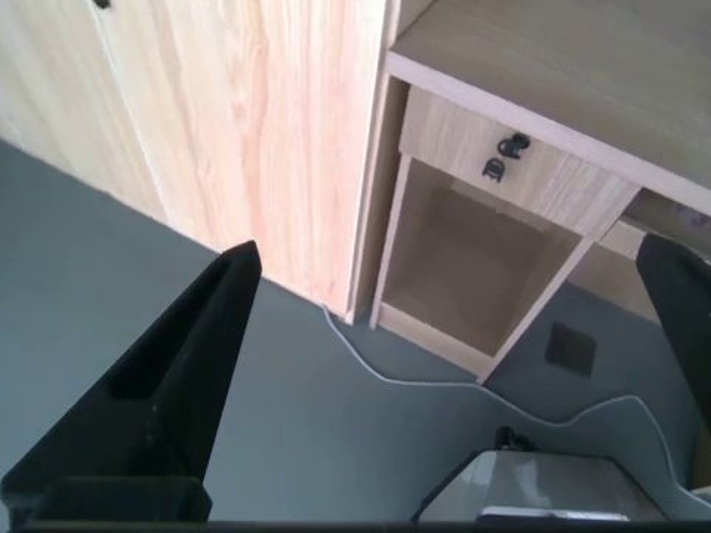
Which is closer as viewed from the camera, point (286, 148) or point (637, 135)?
point (637, 135)

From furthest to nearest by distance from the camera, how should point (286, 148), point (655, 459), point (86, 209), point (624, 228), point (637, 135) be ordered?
1. point (86, 209)
2. point (655, 459)
3. point (286, 148)
4. point (624, 228)
5. point (637, 135)

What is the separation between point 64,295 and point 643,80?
114.3cm

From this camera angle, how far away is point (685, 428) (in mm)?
988

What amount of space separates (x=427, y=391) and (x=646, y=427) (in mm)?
483

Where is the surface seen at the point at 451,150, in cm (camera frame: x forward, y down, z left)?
(58.9, -14.2, -11.7)

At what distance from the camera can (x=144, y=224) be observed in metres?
1.211

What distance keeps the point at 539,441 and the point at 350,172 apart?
68.8 centimetres

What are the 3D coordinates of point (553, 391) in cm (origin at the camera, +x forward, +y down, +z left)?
(102.4, 27.5, -43.3)

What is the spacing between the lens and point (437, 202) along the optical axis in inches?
39.94

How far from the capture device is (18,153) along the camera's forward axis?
1.311m

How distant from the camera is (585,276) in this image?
3.715ft

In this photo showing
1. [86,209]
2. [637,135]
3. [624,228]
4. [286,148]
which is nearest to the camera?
[637,135]

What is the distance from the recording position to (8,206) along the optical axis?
1216 mm

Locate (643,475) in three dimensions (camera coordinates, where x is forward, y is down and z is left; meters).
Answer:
(0.938, 0.431, -0.591)

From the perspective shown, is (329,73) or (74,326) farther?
(74,326)

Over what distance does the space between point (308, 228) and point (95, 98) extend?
422mm

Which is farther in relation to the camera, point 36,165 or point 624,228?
point 36,165

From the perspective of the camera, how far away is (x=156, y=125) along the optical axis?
83.1 centimetres

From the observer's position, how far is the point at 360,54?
543mm

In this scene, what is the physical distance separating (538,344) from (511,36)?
727 millimetres

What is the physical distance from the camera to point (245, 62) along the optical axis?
636 millimetres

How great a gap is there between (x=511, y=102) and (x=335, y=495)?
0.749 metres
